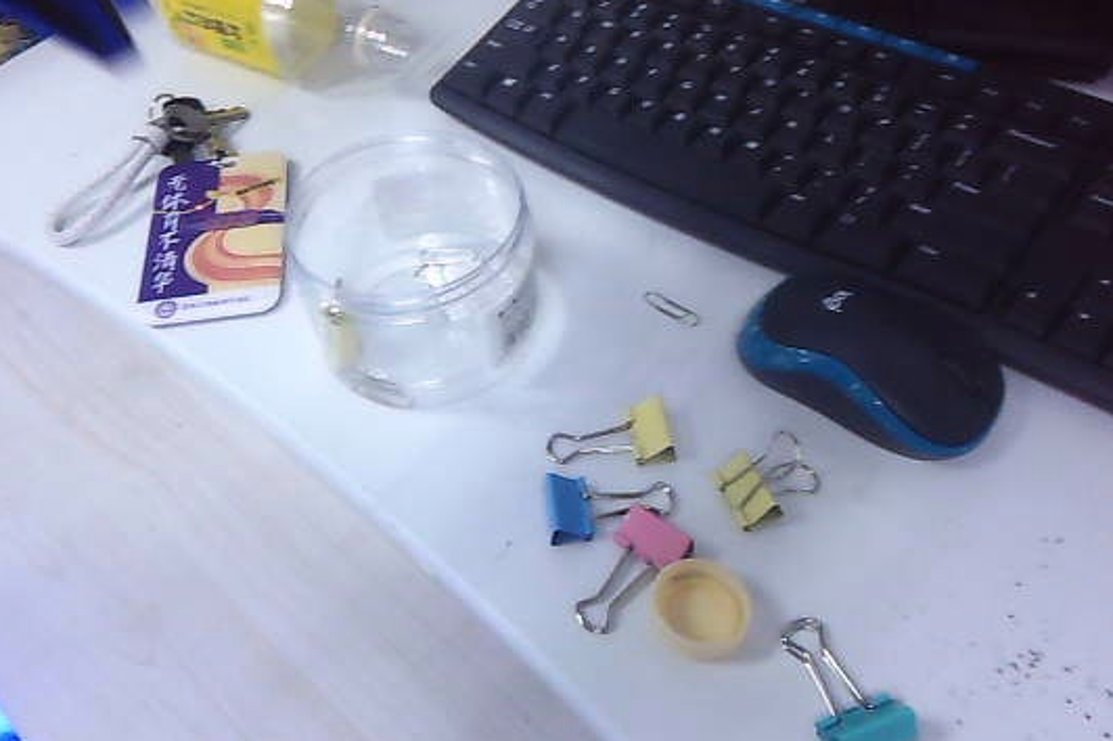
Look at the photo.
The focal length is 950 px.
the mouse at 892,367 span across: 5.3 centimetres
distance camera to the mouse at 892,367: 34.6 centimetres
